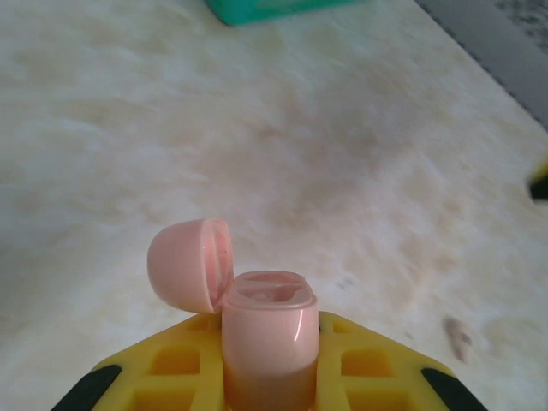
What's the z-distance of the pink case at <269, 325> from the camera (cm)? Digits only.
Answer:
6.9
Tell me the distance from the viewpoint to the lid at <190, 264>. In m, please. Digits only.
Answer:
0.080
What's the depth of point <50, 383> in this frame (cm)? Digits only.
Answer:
19.1
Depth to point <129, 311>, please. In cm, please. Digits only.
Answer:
21.8
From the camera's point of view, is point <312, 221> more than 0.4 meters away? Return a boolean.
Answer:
False
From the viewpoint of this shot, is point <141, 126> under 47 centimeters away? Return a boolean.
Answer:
True
